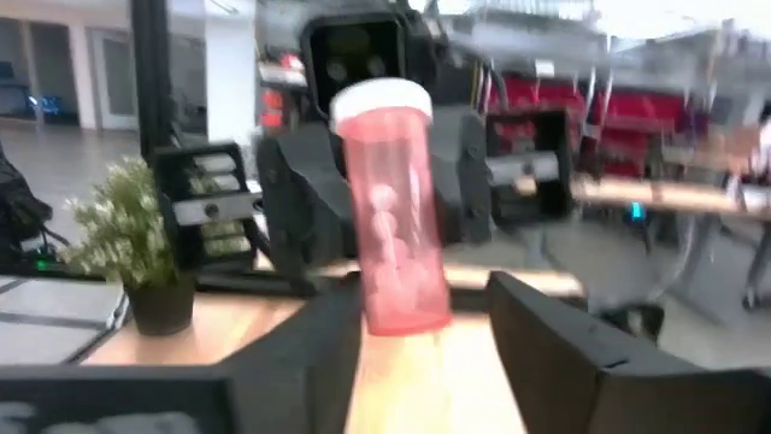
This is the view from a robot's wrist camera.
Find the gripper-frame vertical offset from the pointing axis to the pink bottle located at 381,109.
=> 47 millimeters up
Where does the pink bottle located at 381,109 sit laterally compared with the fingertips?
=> 12 millimeters to the left
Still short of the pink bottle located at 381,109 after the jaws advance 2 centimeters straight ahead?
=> Nope
